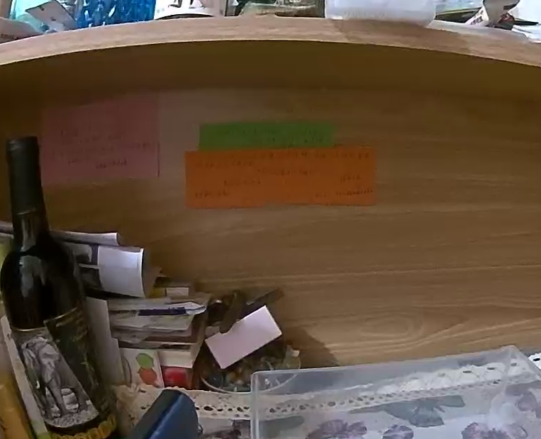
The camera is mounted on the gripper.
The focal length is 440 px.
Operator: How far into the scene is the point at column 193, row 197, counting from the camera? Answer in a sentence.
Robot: The point at column 193, row 197 sits about 470 millimetres away.
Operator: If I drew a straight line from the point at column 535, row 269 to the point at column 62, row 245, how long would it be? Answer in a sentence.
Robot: That's roughly 543 millimetres.
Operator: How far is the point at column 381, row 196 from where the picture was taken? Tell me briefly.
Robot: Close to 476 millimetres.
